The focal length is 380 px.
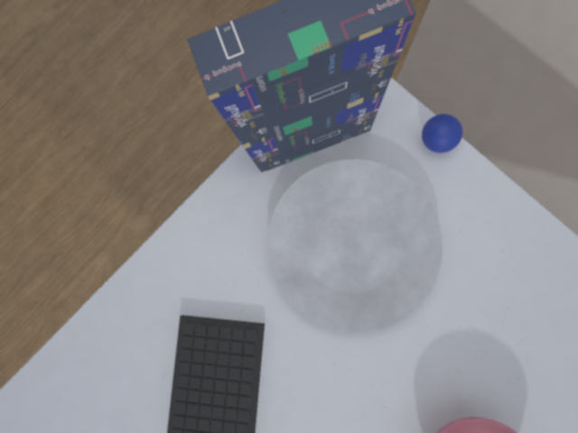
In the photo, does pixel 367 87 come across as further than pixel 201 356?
No

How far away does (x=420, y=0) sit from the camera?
131.8 cm

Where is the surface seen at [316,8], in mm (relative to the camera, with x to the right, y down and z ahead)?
(23, -174, 315)

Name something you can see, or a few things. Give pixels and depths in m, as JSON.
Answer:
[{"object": "box", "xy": [302, 72], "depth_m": 0.334}, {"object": "ball", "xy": [442, 133], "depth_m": 0.530}]

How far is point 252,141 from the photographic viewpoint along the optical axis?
45.1cm

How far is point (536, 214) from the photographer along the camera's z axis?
1.837 ft

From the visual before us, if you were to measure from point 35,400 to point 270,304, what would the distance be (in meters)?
0.400

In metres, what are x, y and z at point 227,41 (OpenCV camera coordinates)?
(-0.052, -0.148, 0.319)

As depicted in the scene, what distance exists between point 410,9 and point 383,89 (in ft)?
0.455

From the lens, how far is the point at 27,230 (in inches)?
53.02

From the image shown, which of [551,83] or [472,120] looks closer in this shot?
[551,83]

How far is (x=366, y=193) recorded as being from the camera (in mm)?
578

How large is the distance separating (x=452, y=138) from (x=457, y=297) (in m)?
0.231

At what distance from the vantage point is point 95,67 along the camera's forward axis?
1395 millimetres

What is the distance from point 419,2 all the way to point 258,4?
1.860 ft

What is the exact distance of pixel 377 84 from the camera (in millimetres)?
422

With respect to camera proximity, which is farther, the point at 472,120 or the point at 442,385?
the point at 472,120

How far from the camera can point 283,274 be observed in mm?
564
